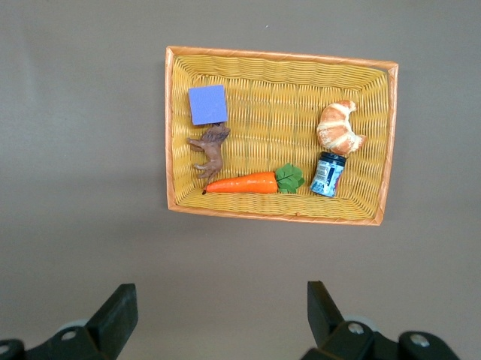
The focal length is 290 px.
1. Is the gripper currently to the right of the small can, so that it must move left?
no
2. fingers -> the purple cube: lateral, vertical, depth?
4.3cm left, 15.8cm up and 34.4cm forward from the fingertips.
3. Looking at the wrist feed, should the fingers be moved up or down to point at the carrot near [286, 179]?
Head up to aim at the carrot near [286, 179].
4. What's the remaining forward stroke to the small can?
Around 37.0cm forward.
5. Is the target, the carrot near [286, 179], left or right of where the fingers are?
Easy: right.
6. What is the projected distance from the fingertips to the carrot near [286, 179] along the approach direction?
It's 38.2cm.
